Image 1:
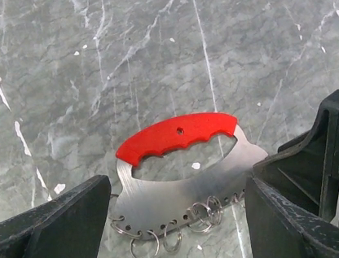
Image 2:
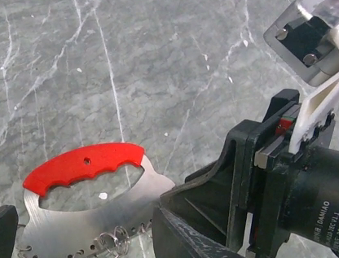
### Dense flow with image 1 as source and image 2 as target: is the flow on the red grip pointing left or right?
left

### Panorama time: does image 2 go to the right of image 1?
yes

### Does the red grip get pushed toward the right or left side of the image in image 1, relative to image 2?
right

